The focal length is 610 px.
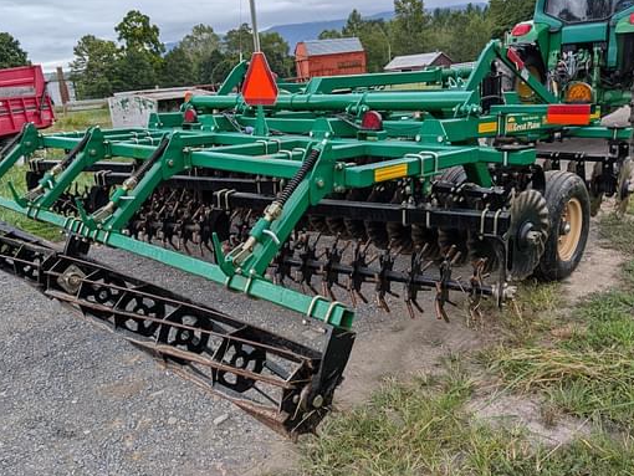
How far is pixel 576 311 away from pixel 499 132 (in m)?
1.15

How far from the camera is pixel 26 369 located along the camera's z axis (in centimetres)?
315

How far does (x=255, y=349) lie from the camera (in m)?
2.22

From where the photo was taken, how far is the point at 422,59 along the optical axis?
32.4 m

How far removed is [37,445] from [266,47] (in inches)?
1704

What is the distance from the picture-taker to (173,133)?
9.73 feet

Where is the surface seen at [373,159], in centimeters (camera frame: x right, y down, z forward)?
(35, -48, 378)

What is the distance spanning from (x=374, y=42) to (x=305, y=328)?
4812 centimetres

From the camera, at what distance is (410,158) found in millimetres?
2689

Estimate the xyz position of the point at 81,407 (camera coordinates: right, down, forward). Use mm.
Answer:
(-1095, 786, 2783)

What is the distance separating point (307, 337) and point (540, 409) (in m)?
1.31

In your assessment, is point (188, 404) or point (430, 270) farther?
point (430, 270)

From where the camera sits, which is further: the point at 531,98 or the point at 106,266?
the point at 531,98

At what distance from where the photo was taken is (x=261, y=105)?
379 centimetres

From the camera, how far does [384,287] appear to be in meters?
3.01

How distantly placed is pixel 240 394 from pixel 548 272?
2.33m

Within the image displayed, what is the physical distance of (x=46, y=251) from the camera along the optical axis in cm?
310

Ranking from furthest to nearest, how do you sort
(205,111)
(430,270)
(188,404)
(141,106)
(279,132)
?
(141,106)
(205,111)
(279,132)
(430,270)
(188,404)

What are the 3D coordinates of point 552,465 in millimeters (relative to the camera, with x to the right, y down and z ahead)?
(844, 816, 2215)

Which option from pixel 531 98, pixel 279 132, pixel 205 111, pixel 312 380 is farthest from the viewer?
pixel 531 98

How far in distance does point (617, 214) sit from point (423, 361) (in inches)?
105

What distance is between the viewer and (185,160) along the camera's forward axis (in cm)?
297

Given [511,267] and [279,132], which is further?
[279,132]
